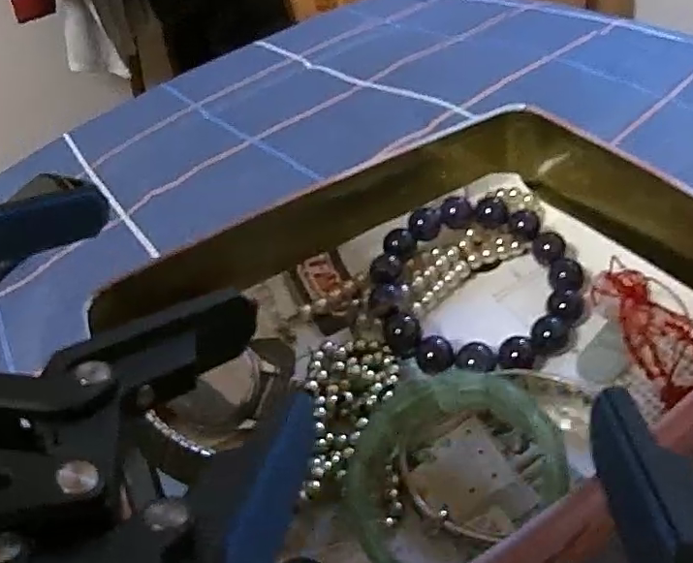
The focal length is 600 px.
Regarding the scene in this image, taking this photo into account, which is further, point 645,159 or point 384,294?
point 645,159

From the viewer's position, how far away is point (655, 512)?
0.236ft

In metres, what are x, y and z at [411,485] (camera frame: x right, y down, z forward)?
(0.018, 0.061, 0.170)

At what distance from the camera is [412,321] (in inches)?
8.05

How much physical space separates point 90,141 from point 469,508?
38.3cm

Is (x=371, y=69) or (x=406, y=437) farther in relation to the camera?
(x=371, y=69)

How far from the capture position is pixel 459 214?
234 mm

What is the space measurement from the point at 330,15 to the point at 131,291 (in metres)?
0.409

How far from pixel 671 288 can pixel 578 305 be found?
0.123ft

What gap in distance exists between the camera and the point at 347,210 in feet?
0.770

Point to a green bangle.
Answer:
(461,474)

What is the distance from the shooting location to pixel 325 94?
0.386 metres

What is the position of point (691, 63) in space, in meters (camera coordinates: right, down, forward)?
(0.227, -0.146, 0.329)

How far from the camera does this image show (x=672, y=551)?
0.209 ft

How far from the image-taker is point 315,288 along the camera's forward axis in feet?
0.786

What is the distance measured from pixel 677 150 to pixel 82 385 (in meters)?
0.286

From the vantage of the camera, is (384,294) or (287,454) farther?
(384,294)

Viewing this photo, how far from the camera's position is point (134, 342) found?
0.123 metres
